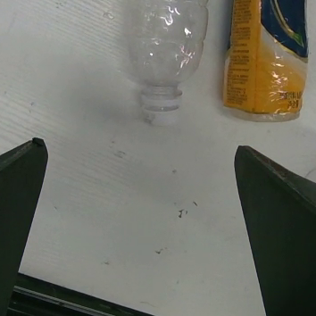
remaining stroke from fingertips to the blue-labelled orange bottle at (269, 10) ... 14 cm.
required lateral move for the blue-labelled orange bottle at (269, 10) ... Right.
